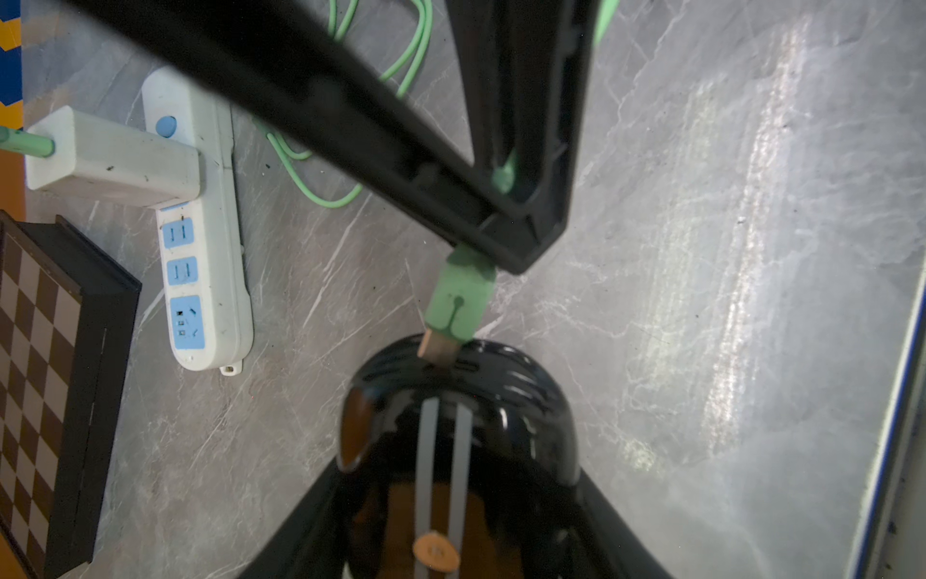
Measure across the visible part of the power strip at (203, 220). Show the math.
True size: about 5.5 cm
Endpoints: (157, 226), (238, 217)
Apparent size = sqrt((238 - 157)^2 + (226 - 217)^2) = 81 px
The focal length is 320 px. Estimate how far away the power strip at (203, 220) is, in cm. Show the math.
Depth = focal length * true size / apparent size = 320 * 5.5 / 81 = 21.7 cm
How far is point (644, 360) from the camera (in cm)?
14.5
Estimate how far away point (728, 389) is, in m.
0.135
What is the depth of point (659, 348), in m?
0.143
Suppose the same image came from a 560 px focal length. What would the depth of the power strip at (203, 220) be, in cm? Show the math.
Depth = focal length * true size / apparent size = 560 * 5.5 / 81 = 38.0 cm
